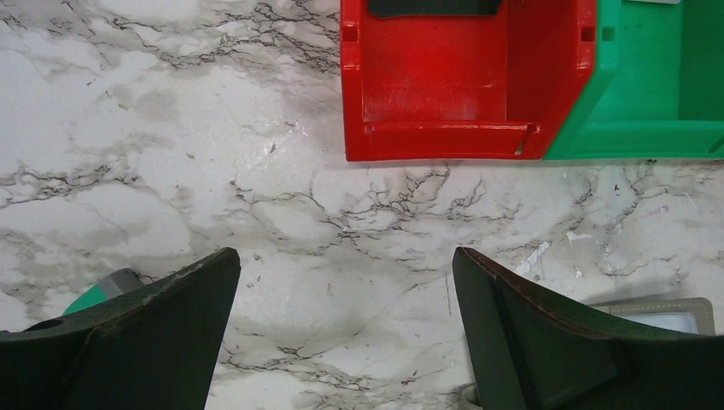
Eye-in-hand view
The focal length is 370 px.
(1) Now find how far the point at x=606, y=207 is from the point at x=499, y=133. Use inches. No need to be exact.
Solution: 4 inches
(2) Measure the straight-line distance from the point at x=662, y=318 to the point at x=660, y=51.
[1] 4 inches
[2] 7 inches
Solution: [2]
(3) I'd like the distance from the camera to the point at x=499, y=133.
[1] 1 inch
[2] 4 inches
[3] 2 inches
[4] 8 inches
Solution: [4]
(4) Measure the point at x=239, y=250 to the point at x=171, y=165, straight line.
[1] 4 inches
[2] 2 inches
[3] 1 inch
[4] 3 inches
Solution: [4]
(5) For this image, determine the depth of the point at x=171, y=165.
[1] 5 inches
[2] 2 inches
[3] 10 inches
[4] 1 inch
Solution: [3]
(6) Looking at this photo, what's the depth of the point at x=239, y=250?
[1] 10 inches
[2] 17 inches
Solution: [1]
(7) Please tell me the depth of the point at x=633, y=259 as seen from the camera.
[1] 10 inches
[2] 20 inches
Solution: [1]
